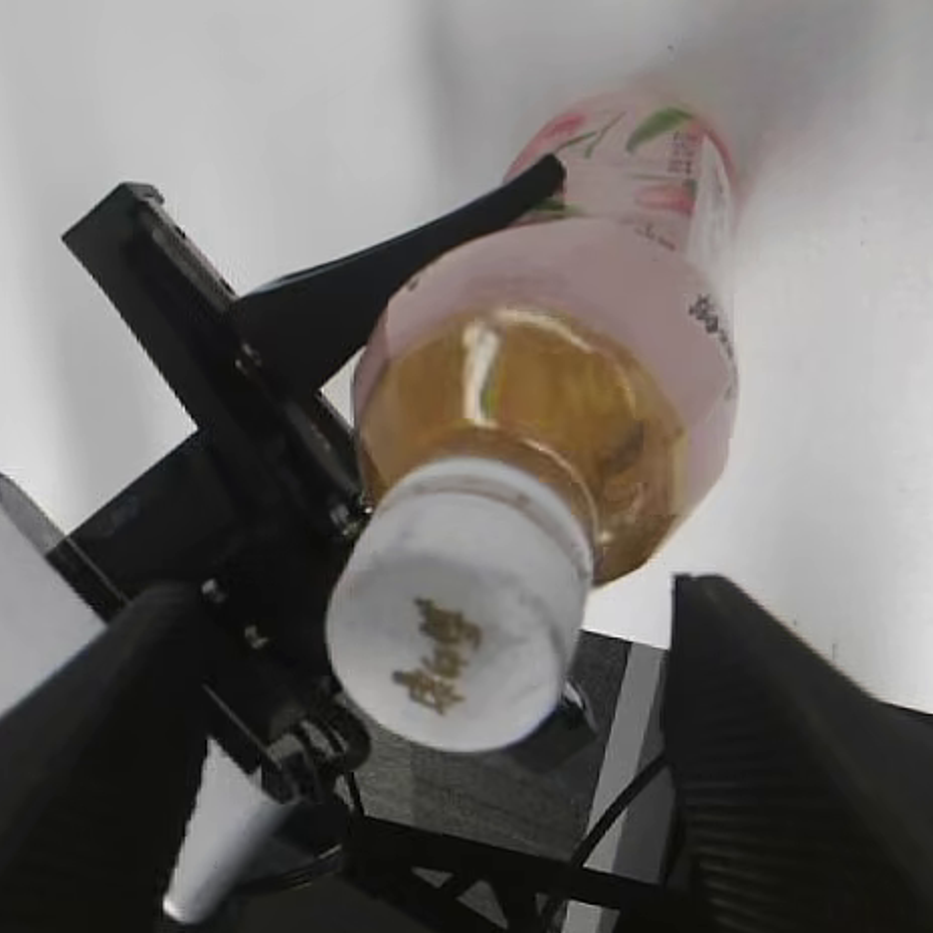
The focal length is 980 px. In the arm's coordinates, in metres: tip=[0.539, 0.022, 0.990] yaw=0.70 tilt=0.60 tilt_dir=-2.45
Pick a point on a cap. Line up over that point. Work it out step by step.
Cap: pixel (457, 604)
Where the gripper would land: (439, 651)
Gap right in the image: about 0.002 m
Gap up in the image: about 0.007 m
Image right, in the arm's axes = (cos(yaw), sin(yaw)) = (cos(0.70), sin(0.70)) = (0.765, 0.644)
Image up, in the arm's axes = (-sin(yaw), cos(yaw)) = (-0.644, 0.765)
Move = gap right * image right + gap up * image up = 0.002 * (0.765, 0.644) + 0.007 * (-0.644, 0.765) = (-0.003, 0.007) m
New position = tip + move = (0.539, 0.022) + (-0.003, 0.007) = (0.536, 0.029) m
Length of the move = sqrt((-0.003)^2 + 0.007^2) = 0.008 m
Already lined up (within 0.02 m)? 0.008 < 0.02, so yes
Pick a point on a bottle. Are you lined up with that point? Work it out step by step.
Bottle: pixel (547, 377)
Where the gripper would land: (439, 651)
Gap right in the image: about -0.007 m (measured in the arm's xy plane; from this camera angle, the point appears right of the landing spot)
Gap up in the image: about 0.023 m
Image right, in the arm's axes = (cos(yaw), sin(yaw)) = (cos(0.70), sin(0.70)) = (0.765, 0.644)
Image up, in the arm's axes = (-sin(yaw), cos(yaw)) = (-0.644, 0.765)
Move = gap right * image right + gap up * image up = -0.007 * (0.765, 0.644) + 0.023 * (-0.644, 0.765) = (-0.020, 0.013) m
New position = tip + move = (0.539, 0.022) + (-0.020, 0.013) = (0.519, 0.035) m
Length of the move = sqrt((-0.020)^2 + 0.013^2) = 0.024 m
Lined up (within 0.02 m)? 0.024 >= 0.02, so no
